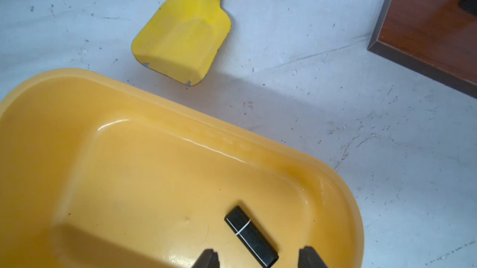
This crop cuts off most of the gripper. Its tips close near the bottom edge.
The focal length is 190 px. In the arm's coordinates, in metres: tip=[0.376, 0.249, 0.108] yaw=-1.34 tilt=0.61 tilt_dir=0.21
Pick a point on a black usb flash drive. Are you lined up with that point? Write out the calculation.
Black usb flash drive: pixel (251, 237)
Where the gripper would land if lowered vertically: (257, 221)
Offset right in the image ≈ -0.005 m
Offset up in the image ≈ -0.010 m
Image right, in the arm's axes = (cos(yaw), sin(yaw)) = (cos(-1.34), sin(-1.34)) = (0.229, -0.973)
Image up, in the arm's axes = (-sin(yaw), cos(yaw)) = (0.973, 0.229)
Move = offset right × image right + offset up × image up = -0.005 × (0.229, -0.973) + (-0.010) × (0.973, 0.229) = (-0.011, 0.003) m
Goal = tip + move = (0.376, 0.249) + (-0.011, 0.003) = (0.365, 0.252) m
Length of the move = √((-0.011)² + 0.003²) = 0.011 m
Lined up (within 0.02 m)? 0.011 < 0.02, so yes
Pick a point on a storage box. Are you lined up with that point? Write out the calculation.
Storage box: pixel (43, 146)
Where the gripper would land if lowered vertically: (257, 221)
Offset right in the image ≈ -0.171 m
Offset up in the image ≈ 0.059 m
Image right, in the arm's axes = (cos(yaw), sin(yaw)) = (cos(-1.34), sin(-1.34)) = (0.229, -0.973)
Image up, in the arm's axes = (-sin(yaw), cos(yaw)) = (0.973, 0.229)
Move = offset right × image right + offset up × image up = -0.171 × (0.229, -0.973) + 0.059 × (0.973, 0.229) = (0.018, 0.180) m
Goal = tip + move = (0.376, 0.249) + (0.018, 0.180) = (0.394, 0.429) m
Length of the move = √(0.018² + 0.180²) = 0.181 m
Lined up (within 0.02 m)? 0.181 ≥ 0.02, so no
